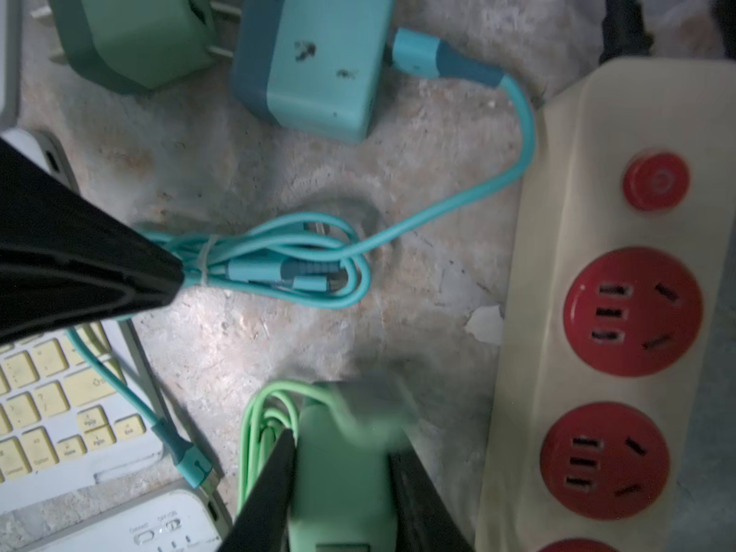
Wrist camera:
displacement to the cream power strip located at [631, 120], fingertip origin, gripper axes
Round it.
Right: 8 cm, up: 8 cm and forward: 3 cm
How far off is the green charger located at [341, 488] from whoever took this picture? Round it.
Approximately 7 cm
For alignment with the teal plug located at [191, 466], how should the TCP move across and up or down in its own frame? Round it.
Left: 7 cm and down: 5 cm
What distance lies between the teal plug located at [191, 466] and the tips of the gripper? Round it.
Approximately 8 cm
